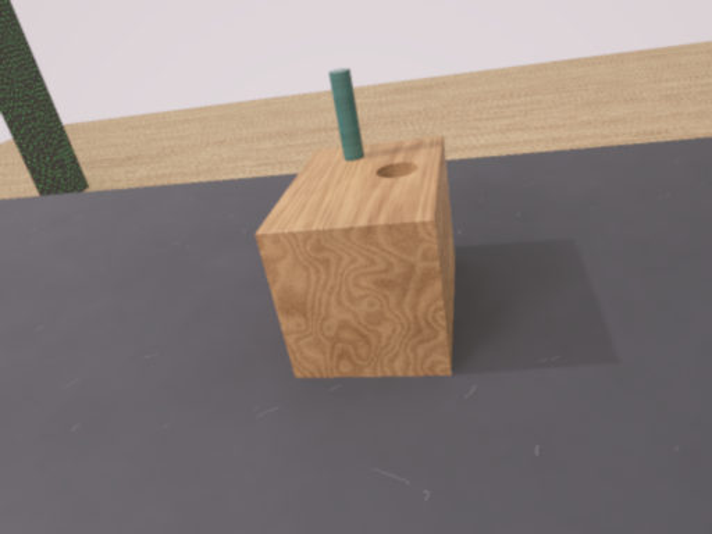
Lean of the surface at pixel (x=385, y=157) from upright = 89 degrees
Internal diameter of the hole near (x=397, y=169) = 0.02 meters
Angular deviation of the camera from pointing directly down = 62 degrees
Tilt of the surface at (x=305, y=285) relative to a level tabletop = 90 degrees
